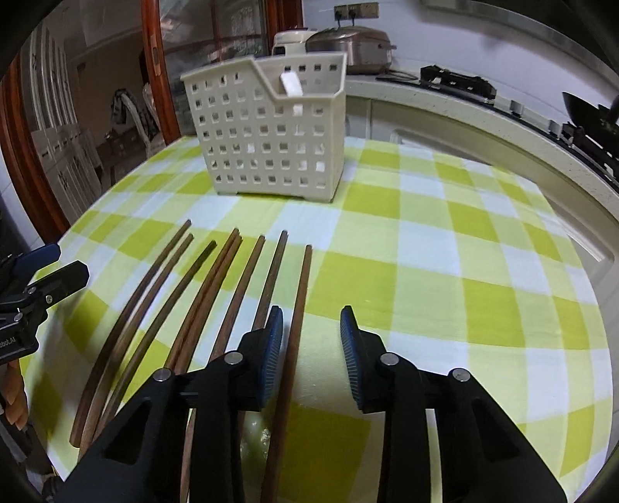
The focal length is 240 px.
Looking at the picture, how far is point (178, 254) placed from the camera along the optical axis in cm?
19.7

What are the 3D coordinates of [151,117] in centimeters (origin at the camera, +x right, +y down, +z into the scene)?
(-157.2, -136.8, 166.2)

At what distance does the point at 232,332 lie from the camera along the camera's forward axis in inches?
5.63

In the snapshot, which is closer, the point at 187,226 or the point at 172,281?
the point at 172,281

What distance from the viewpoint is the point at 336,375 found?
123 millimetres

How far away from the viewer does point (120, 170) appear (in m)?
2.75

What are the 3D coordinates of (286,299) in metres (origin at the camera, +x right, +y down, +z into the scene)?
(-0.017, 0.029, 0.161)

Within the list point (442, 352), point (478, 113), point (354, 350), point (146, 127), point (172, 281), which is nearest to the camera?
point (354, 350)

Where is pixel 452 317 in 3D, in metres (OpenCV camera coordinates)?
(0.098, 0.042, 0.141)

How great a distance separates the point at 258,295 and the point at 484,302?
0.17 metres

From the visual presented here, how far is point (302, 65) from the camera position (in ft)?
0.64

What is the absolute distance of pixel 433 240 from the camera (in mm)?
194

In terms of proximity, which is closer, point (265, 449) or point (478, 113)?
point (265, 449)

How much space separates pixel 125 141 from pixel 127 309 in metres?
5.78

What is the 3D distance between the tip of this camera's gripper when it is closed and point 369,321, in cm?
4.0

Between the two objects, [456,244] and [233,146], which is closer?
[456,244]

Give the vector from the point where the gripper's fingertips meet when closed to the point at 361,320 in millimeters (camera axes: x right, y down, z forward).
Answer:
(31, 5, 17)

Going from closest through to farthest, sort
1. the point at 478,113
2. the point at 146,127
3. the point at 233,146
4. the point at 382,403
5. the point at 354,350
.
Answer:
the point at 382,403, the point at 354,350, the point at 233,146, the point at 478,113, the point at 146,127

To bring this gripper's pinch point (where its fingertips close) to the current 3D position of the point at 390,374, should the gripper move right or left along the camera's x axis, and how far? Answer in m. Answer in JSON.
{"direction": "right", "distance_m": 0.026}

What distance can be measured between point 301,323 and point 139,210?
27.9 cm

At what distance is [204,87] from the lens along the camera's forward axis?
0.17 meters

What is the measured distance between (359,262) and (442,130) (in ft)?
1.32

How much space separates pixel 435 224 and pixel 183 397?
233 millimetres

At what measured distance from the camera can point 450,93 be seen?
40.9 cm

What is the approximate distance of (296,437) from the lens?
0.10m

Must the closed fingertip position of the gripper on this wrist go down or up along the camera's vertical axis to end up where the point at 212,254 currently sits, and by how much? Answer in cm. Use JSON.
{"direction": "up", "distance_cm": 3.8}

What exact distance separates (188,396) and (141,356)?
105 millimetres
